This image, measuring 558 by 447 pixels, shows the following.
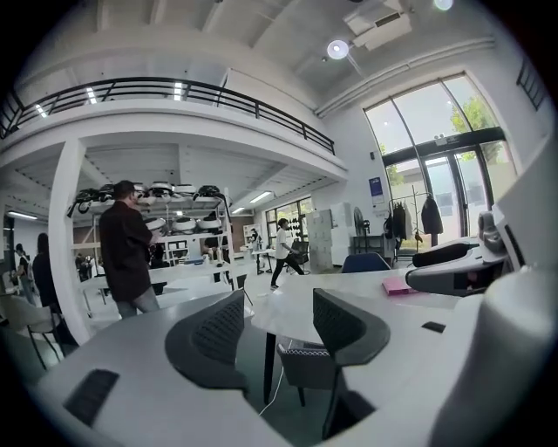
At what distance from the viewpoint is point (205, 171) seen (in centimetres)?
261.3

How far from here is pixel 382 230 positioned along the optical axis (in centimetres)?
286.3

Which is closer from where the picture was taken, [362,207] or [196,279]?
[196,279]

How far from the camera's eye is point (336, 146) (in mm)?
3633

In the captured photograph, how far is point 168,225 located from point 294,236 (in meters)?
4.877

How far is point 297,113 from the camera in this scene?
3.083m

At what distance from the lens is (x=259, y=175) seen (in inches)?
132.84

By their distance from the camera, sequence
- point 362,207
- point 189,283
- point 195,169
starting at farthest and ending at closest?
point 362,207 → point 195,169 → point 189,283

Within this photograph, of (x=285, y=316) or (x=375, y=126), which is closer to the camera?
(x=285, y=316)

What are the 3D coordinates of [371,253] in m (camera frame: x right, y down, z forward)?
(0.842, 0.254, 1.026)

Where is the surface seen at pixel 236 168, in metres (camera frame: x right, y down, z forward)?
(-0.949, -1.312, 2.786)

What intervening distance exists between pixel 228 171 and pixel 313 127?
2.925 m

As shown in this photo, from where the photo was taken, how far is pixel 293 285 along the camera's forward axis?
874mm

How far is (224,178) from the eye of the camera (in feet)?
10.333

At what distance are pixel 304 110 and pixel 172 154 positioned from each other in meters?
3.884

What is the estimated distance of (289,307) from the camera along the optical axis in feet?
1.987

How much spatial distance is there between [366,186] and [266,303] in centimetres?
379.0

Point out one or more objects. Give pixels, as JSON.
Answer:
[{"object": "chair", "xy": [308, 366]}]
